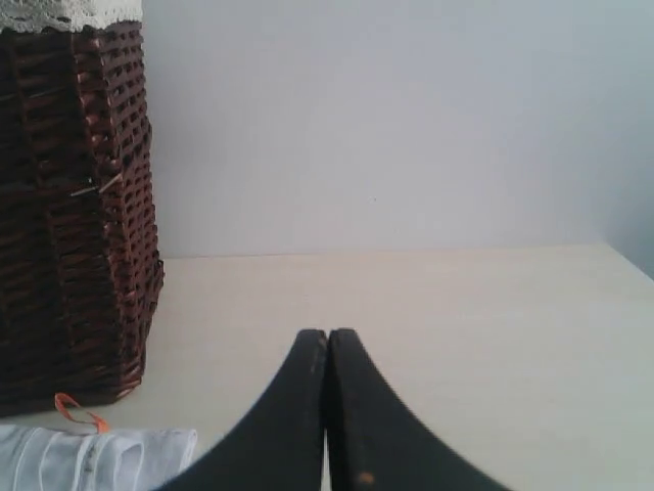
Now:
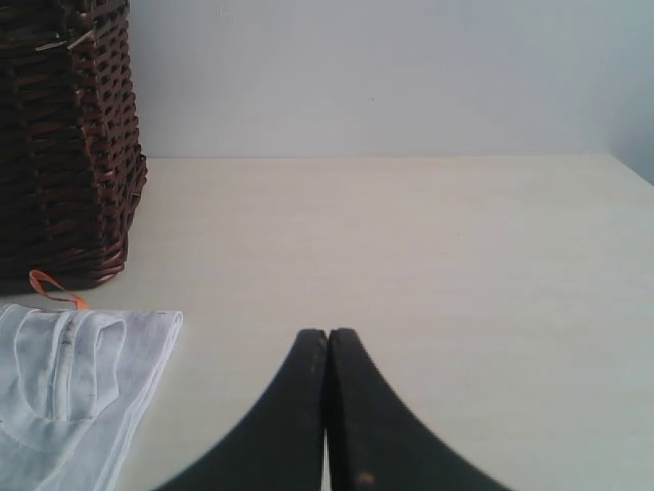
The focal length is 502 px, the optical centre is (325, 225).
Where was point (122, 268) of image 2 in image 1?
[139, 382]
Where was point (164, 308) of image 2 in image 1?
[180, 424]
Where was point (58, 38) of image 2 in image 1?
[91, 183]
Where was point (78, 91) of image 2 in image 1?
[106, 226]
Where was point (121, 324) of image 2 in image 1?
[139, 447]
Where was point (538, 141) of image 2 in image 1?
[538, 232]
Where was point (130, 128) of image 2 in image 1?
[150, 238]
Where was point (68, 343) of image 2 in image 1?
[90, 471]
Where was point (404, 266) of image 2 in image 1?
[413, 370]
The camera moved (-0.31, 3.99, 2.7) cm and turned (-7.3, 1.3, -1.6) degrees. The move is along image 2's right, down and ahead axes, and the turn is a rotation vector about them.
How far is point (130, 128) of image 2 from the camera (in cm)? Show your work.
Same point in image 1: (150, 238)
Lens distortion: small
With the camera's turn undone = (150, 238) rotated by (7.3, -1.3, 1.6) degrees = (137, 169)
Disparity in y = 169 − 128 = 41 px
Pixels from centre = 169 − 225 = -56 px
Depth = (focal length × move down − pixels from centre × move ahead) / disparity = (502 × 3.99 − (-56) × 2.7) / 41 = (2002.98 − (-151.2)) / 41 = 2154.18 / 41 = 52.5 cm
